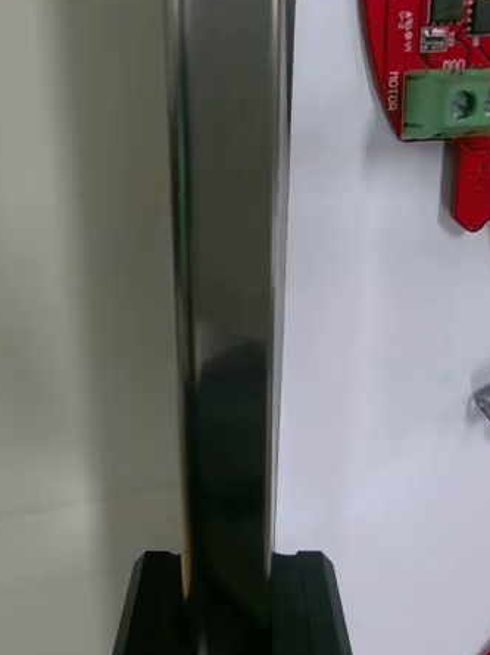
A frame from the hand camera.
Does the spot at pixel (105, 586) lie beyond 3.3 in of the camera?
yep
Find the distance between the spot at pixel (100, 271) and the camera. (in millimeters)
120 mm
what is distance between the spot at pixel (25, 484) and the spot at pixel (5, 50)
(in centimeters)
9.2 cm
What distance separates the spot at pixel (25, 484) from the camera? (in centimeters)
13.3 cm
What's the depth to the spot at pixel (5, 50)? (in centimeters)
9.9 cm
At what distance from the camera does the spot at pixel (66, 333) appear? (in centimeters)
12.3 cm
